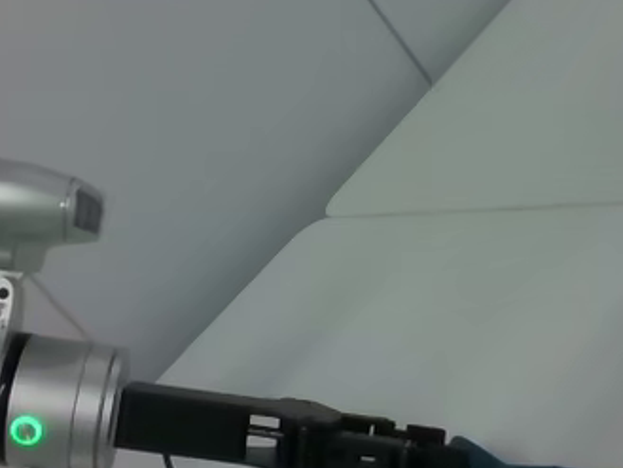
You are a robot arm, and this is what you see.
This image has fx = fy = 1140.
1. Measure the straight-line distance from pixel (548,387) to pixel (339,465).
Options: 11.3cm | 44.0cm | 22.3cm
11.3cm
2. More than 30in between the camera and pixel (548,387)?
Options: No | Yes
No
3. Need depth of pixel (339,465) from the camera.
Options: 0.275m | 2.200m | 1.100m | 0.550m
0.550m
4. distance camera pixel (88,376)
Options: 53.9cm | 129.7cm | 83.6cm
53.9cm
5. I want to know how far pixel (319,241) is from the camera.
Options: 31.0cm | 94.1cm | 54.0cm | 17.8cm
94.1cm
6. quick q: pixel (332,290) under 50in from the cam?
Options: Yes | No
Yes
